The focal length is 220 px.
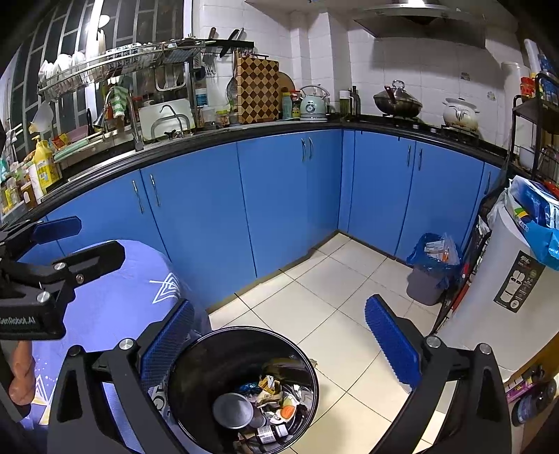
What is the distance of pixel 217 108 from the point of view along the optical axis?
1063 millimetres

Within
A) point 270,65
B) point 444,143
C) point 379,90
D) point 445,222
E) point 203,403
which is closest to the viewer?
point 203,403

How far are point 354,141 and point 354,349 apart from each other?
3.517ft

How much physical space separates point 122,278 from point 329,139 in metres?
1.117

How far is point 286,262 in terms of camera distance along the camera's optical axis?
120.3 centimetres

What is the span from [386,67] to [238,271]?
173.8 centimetres

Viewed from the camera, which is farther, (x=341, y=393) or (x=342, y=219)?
(x=342, y=219)

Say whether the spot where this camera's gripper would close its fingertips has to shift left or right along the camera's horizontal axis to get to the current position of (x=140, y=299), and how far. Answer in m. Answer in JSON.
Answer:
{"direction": "left", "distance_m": 0.232}

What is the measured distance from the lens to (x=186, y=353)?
279mm

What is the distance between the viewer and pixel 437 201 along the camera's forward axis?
2.780ft

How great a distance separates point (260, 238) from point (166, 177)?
1.713 feet

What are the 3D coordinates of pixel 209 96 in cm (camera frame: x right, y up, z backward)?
(-41.3, 83.3, -102.7)

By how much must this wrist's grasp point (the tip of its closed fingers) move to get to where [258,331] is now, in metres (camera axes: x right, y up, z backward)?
(-0.034, -0.112, -0.185)

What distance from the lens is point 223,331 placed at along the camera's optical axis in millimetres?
313

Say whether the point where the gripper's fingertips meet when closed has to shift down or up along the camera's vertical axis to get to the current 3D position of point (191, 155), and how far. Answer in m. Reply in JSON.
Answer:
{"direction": "up", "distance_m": 0.313}

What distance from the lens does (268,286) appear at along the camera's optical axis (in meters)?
1.124

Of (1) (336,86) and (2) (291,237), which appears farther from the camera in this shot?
(1) (336,86)

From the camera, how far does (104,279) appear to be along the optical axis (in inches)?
12.96

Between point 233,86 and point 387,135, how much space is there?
0.944m

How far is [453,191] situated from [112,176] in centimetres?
136.5

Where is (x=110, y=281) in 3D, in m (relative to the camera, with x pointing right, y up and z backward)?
(-0.339, -0.088, -0.326)

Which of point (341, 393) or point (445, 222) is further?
point (445, 222)

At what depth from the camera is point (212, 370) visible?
34.5 cm

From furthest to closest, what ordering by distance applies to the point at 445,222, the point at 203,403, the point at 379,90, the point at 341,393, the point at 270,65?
1. the point at 379,90
2. the point at 270,65
3. the point at 445,222
4. the point at 341,393
5. the point at 203,403

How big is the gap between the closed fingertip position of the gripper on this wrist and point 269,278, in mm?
1064

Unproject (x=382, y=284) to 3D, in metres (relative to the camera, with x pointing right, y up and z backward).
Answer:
(0.564, -0.256, -1.064)

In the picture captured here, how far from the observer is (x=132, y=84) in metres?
0.705
